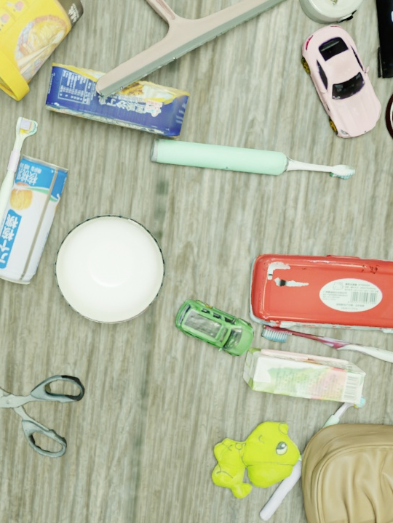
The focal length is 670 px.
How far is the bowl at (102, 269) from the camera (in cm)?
73.0
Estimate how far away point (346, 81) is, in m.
0.698
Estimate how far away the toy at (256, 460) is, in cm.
77.5
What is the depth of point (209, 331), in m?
0.736
